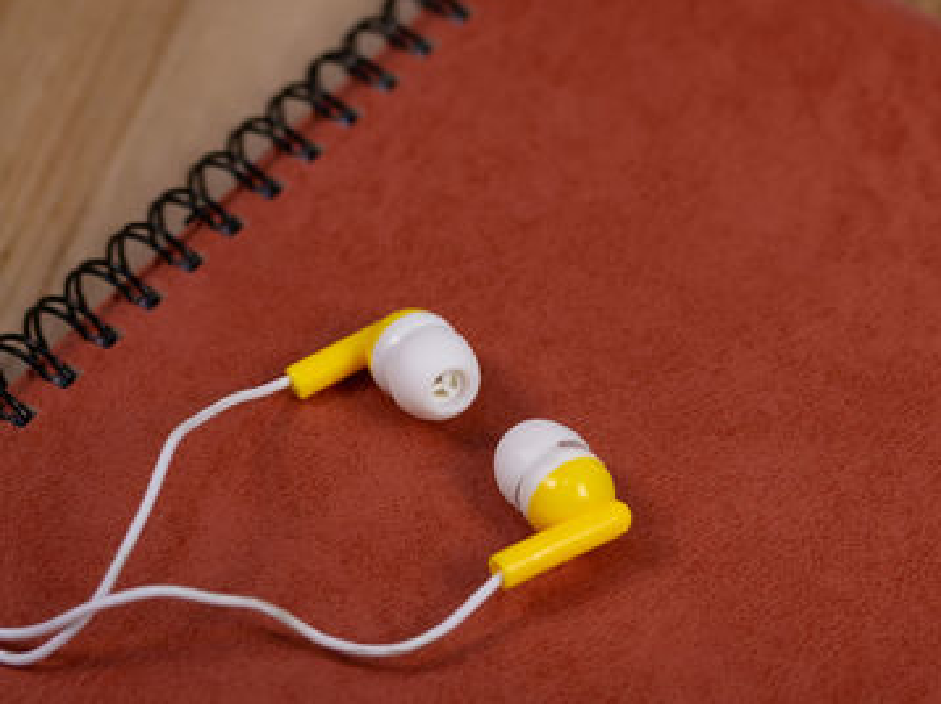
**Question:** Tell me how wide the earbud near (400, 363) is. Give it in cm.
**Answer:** 1.3 cm

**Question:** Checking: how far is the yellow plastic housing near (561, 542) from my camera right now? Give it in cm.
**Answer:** 30.9 cm

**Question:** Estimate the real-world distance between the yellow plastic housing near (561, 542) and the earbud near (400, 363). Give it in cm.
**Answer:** 3.3 cm

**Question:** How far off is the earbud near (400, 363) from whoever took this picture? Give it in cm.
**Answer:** 31.9 cm

